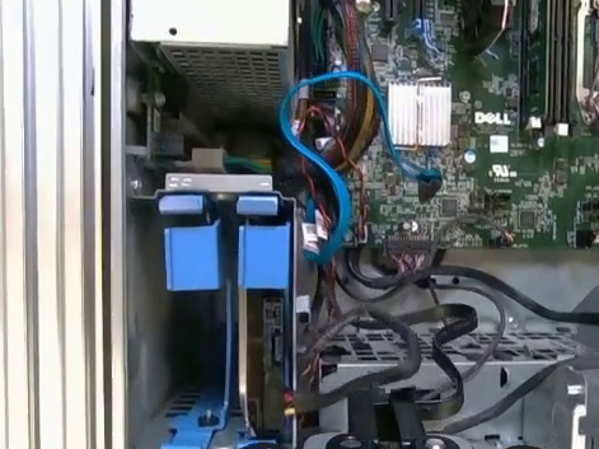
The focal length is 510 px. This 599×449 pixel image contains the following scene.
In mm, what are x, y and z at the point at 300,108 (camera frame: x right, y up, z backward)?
(1, 72, -321)

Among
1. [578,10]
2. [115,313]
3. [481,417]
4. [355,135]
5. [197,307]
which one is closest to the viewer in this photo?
[115,313]

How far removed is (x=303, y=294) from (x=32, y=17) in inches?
10.93

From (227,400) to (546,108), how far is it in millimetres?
275

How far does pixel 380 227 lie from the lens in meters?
0.350

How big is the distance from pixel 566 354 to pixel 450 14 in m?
0.241

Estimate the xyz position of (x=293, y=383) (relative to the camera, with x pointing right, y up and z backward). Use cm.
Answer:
(-0.3, -7.1, -22.1)

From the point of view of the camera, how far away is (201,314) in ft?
1.112

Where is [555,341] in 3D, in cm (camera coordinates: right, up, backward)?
(17.1, -7.8, -32.0)

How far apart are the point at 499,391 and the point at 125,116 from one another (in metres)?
0.235

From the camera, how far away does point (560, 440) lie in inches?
8.69

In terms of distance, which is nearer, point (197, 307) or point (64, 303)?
point (197, 307)

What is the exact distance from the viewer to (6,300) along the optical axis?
36.1cm

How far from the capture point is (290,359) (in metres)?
0.221

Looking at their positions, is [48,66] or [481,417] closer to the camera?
[481,417]

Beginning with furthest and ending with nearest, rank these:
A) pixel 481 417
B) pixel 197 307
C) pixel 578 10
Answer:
1. pixel 578 10
2. pixel 197 307
3. pixel 481 417

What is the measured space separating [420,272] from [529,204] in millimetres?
97

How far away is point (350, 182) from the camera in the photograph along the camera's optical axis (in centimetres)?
34.7

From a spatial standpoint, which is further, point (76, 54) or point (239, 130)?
point (76, 54)

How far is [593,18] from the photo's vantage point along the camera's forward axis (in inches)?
13.99

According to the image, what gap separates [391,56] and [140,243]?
22.1 cm

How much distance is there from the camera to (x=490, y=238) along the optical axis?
13.82 inches

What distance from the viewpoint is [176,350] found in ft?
0.945
